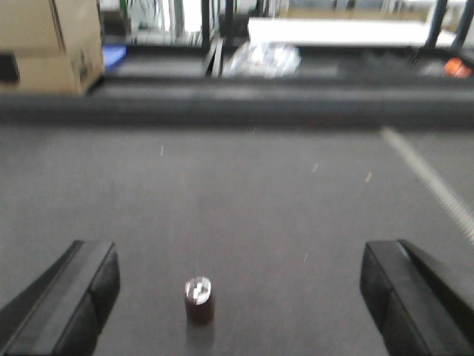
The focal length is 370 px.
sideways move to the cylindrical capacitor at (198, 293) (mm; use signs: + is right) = -41
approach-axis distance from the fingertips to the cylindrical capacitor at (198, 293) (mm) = 238
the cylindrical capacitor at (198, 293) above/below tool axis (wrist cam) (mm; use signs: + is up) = -215
